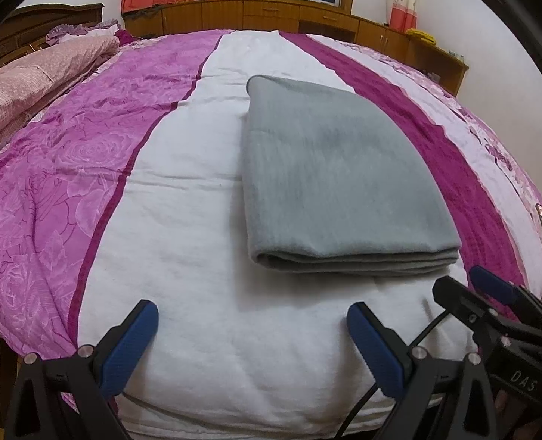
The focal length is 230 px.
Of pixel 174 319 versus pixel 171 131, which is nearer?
pixel 174 319

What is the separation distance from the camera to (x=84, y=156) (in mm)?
175

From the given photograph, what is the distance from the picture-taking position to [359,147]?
0.163 meters

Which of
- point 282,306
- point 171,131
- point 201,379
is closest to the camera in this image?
point 201,379

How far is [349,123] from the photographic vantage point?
0.176 meters

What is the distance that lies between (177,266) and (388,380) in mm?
114

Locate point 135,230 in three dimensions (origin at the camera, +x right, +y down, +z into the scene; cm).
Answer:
(-8.7, 0.6, 12.9)

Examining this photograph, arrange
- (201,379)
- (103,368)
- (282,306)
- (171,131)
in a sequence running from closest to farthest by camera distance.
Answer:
(103,368)
(201,379)
(282,306)
(171,131)

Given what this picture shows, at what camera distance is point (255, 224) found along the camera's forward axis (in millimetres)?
100

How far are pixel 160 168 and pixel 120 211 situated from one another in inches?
1.99

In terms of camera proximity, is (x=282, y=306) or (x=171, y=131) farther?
(x=171, y=131)

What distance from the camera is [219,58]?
442mm

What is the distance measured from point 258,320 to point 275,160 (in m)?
0.088

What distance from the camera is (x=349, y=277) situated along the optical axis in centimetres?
12.6

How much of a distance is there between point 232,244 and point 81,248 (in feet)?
0.344

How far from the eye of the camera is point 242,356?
3.61 inches

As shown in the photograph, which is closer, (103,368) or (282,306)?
(103,368)

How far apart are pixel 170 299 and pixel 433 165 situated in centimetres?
31.0

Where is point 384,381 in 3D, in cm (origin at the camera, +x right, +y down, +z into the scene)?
(4.4, 5.8, 6.1)

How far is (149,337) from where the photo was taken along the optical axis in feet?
0.279

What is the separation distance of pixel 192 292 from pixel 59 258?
106 mm

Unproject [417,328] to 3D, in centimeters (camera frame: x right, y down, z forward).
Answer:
(9.1, 6.3, 10.6)

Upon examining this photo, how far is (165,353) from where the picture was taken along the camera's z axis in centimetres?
8.6
